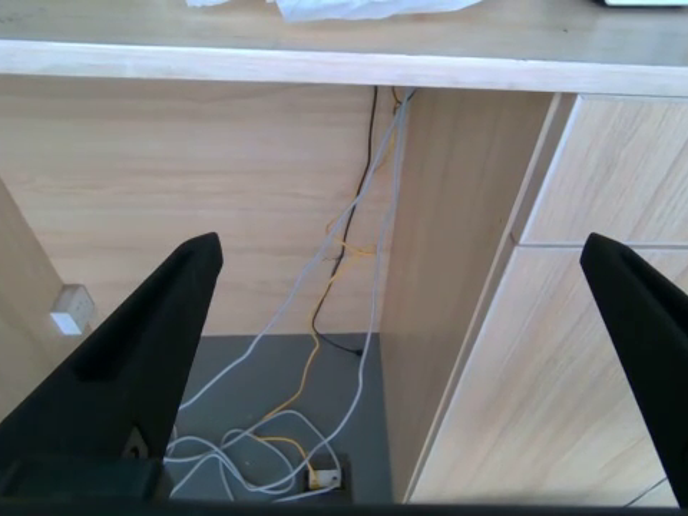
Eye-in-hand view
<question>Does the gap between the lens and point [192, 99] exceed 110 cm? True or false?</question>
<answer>false</answer>
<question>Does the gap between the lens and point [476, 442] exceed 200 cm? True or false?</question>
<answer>false</answer>
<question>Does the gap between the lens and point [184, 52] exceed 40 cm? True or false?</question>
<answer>false</answer>
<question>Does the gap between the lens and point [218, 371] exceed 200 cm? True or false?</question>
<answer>false</answer>
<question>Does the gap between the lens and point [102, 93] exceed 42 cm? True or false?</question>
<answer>true</answer>
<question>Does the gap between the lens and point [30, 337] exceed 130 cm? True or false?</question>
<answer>false</answer>
